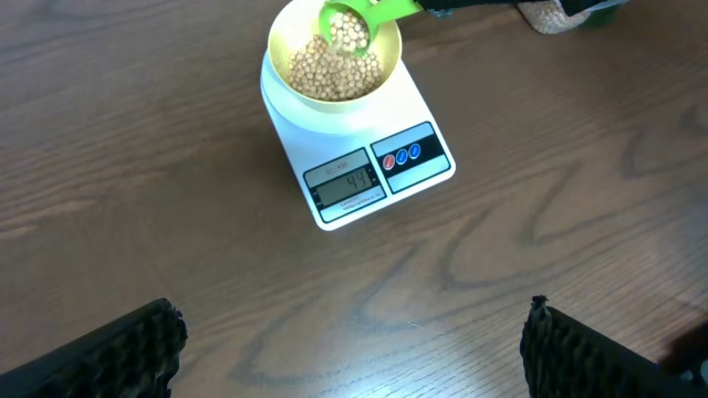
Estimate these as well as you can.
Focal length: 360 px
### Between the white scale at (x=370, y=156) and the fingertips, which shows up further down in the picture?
In the picture, the fingertips appear further down.

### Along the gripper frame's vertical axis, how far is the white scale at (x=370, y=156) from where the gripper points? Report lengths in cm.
It's 4.7 centimeters down in the gripper's frame.

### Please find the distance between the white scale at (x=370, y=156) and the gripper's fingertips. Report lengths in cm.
Something like 27.3 centimeters.

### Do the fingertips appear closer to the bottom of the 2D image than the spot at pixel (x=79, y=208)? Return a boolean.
True.

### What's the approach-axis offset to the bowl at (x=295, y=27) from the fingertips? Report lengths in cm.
30.7 centimeters from the fingertips.

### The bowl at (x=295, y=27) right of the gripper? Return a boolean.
false

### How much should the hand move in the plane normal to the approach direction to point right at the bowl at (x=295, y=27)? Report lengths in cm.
Go 5.8 centimeters left and 7.0 centimeters up.

